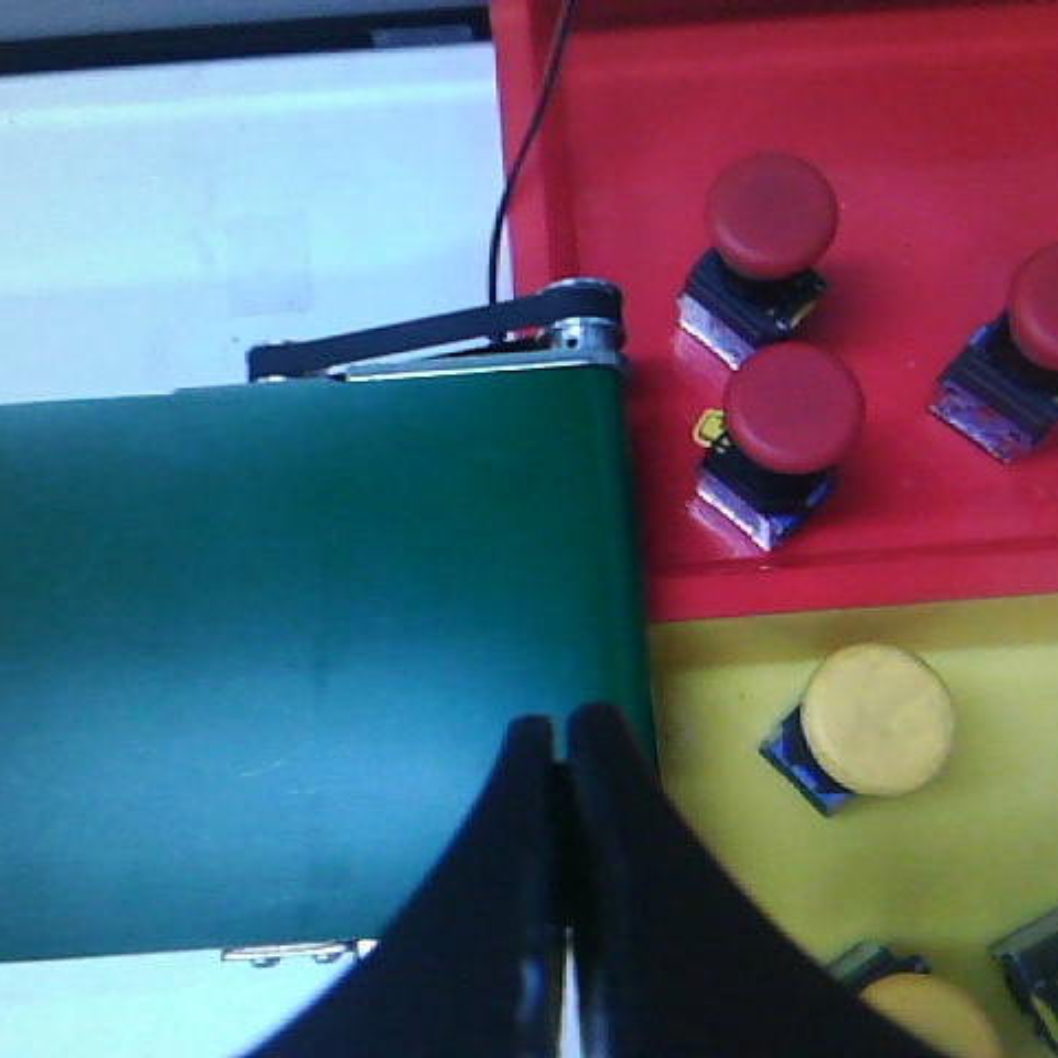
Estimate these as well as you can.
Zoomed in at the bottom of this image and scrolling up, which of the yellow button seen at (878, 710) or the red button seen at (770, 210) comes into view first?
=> the yellow button
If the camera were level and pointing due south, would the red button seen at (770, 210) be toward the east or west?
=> west
